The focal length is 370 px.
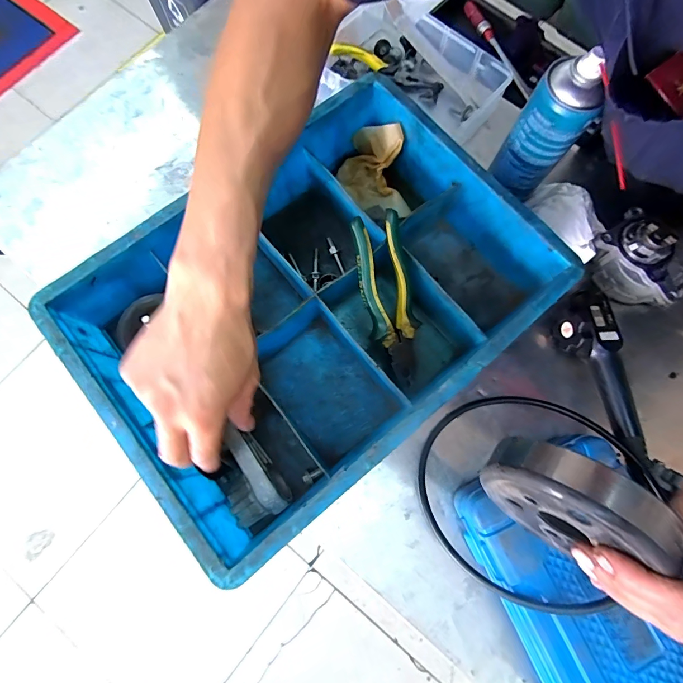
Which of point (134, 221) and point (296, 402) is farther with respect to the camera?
point (134, 221)

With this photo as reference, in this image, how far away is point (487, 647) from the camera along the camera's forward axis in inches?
14.40

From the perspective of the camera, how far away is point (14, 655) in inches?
41.28

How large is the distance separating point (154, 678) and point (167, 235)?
4.242ft

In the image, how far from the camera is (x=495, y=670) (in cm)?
36.1

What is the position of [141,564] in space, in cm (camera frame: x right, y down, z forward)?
(-59.7, 66.5, 111.7)

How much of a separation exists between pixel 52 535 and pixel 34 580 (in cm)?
12.3

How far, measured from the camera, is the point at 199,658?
1063 mm

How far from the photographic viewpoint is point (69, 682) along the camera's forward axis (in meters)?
1.049

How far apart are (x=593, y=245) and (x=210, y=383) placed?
1.470ft

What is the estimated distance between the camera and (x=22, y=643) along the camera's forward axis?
1056 millimetres

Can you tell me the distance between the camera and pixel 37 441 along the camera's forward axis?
46.95 inches

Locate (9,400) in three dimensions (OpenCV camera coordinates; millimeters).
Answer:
(-1079, 191, 1218)

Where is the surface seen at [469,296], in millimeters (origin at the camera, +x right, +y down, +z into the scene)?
(153, -54, 447)

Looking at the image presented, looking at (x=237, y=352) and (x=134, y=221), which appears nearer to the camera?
(x=237, y=352)

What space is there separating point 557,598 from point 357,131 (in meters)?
0.520

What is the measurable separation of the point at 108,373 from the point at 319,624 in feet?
3.611

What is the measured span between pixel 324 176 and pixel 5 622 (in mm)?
1485

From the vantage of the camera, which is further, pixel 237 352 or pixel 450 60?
pixel 450 60

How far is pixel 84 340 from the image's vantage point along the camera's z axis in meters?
0.364

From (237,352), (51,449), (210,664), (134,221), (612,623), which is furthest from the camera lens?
(51,449)

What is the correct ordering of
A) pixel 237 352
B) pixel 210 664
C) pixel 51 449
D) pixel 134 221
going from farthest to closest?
pixel 51 449
pixel 210 664
pixel 134 221
pixel 237 352

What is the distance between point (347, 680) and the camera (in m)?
1.054
